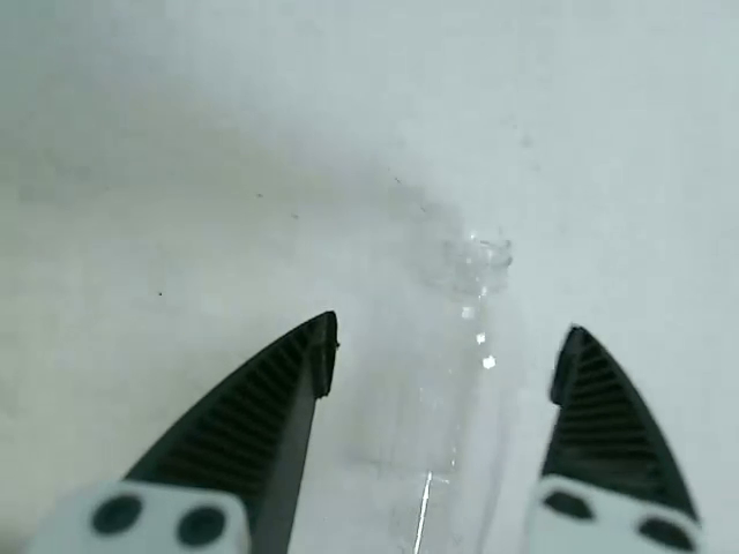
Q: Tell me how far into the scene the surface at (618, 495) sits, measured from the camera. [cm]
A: Approx. 7.6 cm
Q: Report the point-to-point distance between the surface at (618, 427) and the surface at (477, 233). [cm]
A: Approx. 9.1 cm
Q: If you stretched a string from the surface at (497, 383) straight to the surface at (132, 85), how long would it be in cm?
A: Approx. 15.8 cm
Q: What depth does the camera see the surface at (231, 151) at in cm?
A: Approx. 16.9 cm
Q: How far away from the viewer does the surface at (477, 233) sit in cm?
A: Approx. 17.4 cm
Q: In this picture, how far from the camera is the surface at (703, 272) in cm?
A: Approx. 17.2 cm
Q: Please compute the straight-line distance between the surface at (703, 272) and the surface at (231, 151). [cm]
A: Approx. 16.0 cm
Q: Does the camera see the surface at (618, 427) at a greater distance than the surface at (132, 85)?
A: No
